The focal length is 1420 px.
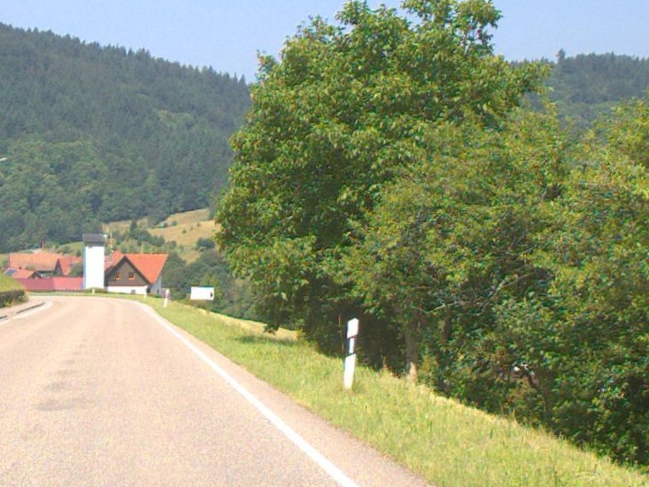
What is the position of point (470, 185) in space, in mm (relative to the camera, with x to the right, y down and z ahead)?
(2638, -1012, 26643)

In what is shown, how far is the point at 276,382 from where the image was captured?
2131 cm

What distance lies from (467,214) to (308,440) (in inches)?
478

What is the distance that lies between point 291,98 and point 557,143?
928cm

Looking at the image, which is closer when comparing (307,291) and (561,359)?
(561,359)

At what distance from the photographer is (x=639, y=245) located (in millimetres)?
16334

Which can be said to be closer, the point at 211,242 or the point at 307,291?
the point at 211,242

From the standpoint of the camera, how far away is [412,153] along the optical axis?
31157 mm

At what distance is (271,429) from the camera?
48.4 feet

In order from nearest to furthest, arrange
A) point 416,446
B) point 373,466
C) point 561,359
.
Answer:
point 373,466, point 416,446, point 561,359

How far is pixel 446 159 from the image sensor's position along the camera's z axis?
1269 inches

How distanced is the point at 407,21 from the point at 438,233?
10.8 metres

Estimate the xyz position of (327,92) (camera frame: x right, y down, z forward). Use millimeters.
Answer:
(44, -3198, 31922)

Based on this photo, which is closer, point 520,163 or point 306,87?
point 520,163

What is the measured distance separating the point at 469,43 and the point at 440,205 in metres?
8.80

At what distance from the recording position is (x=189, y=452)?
41.5 ft

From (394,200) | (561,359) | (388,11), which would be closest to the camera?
(561,359)

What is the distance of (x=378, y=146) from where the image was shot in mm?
34320

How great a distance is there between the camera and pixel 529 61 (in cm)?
3452

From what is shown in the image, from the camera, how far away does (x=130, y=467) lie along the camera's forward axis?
38.1 ft

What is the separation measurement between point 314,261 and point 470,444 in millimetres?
19827

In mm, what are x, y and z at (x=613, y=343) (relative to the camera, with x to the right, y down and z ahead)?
(4187, 1407, 21504)

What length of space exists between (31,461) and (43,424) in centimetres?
293
